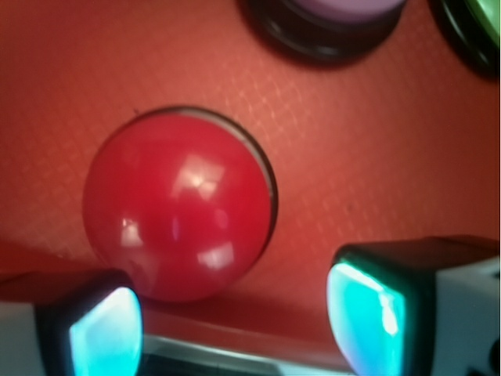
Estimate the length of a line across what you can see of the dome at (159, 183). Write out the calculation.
Actual size: about 7.2 cm
Opposite edges: (108, 138), (251, 265)
Apparent size = sqrt((251 - 108)^2 + (265 - 138)^2) = 191 px
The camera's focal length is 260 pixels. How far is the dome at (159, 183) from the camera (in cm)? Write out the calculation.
Depth = focal length * actual size / apparent size = 260 * 7.2 / 191 = 9.8 cm
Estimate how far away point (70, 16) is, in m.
0.118
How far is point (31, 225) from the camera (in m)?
0.121
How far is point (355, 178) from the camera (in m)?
0.133
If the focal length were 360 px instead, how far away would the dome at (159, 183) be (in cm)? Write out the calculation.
Depth = focal length * actual size / apparent size = 360 * 7.2 / 191 = 13.6 cm
